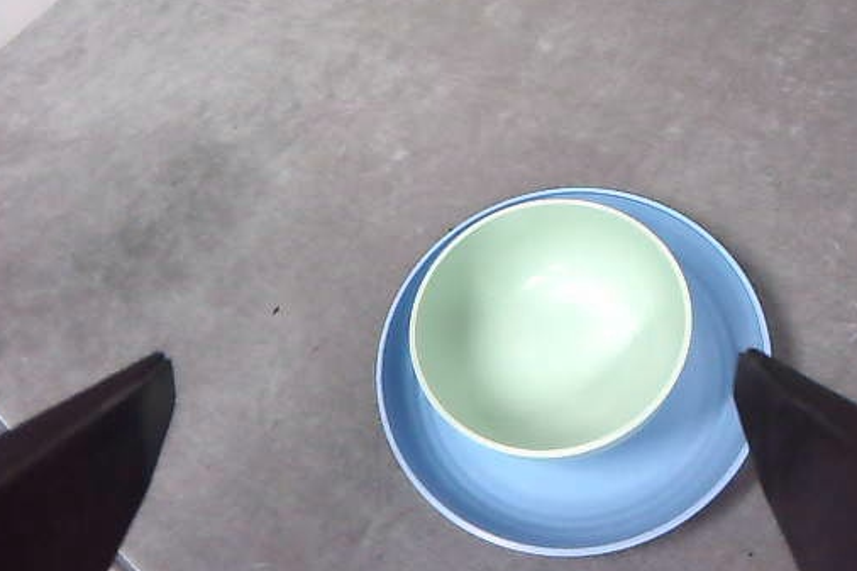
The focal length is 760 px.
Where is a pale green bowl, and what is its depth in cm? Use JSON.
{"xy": [551, 317], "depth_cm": 42.5}
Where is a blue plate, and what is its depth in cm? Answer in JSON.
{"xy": [615, 498], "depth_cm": 36.2}
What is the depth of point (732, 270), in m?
0.39
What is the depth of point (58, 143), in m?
0.65
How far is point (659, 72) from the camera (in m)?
0.52
